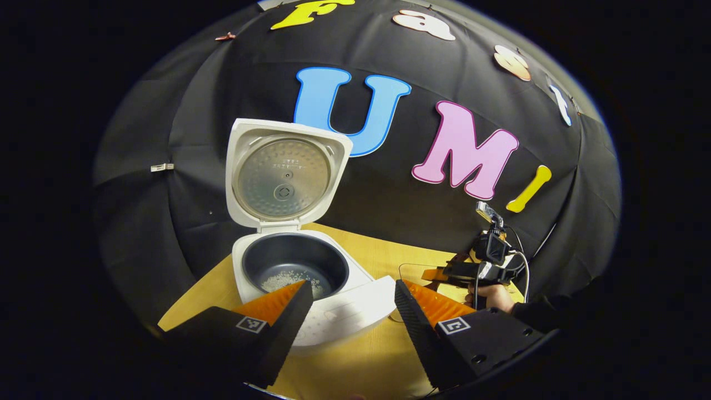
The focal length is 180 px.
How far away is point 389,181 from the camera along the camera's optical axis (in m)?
0.56

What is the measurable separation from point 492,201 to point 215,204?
1.13m

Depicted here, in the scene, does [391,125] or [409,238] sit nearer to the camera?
[391,125]

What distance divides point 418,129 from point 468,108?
198 millimetres

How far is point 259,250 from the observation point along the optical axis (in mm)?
317

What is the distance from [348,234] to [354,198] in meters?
0.20

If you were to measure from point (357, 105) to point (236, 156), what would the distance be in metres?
0.36

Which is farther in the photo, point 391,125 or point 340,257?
point 391,125

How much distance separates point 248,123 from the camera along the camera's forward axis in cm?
21.4

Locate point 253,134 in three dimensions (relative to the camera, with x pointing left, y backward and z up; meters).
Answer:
(0.162, -0.229, 0.130)

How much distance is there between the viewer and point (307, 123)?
467 millimetres

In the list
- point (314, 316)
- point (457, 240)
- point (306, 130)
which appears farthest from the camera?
point (457, 240)

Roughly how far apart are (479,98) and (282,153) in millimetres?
600

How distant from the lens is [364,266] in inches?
21.85

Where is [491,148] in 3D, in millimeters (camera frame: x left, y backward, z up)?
(-462, -445, 221)

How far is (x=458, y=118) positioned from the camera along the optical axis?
413 mm

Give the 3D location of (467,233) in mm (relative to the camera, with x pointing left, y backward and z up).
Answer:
(-492, -662, -134)

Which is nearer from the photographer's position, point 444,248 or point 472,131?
point 472,131

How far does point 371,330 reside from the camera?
0.32m

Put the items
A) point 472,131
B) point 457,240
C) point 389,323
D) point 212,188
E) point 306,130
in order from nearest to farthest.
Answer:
point 306,130, point 389,323, point 472,131, point 212,188, point 457,240

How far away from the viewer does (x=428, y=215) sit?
62.9 centimetres

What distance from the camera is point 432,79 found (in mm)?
359
